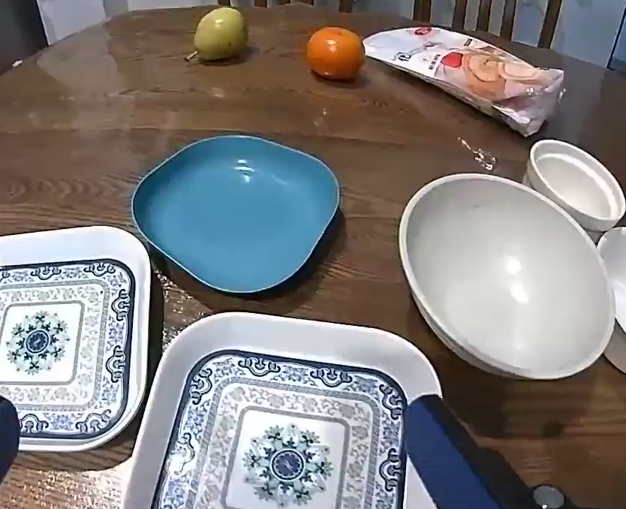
the white round dish at pixel (576, 182) distance to camera - 12.9 inches
camera depth of the blue square plate at pixel (239, 212) - 12.7 inches
viewer distance to the pear at pixel (218, 34) - 17.7 inches
depth reading for the snack bag at pixel (471, 76) - 16.9 inches
point (443, 314) range from camera - 10.9 inches
the large grey bowl at pixel (507, 272) camera range - 11.7 inches
point (567, 88) depth estimate - 21.5 inches
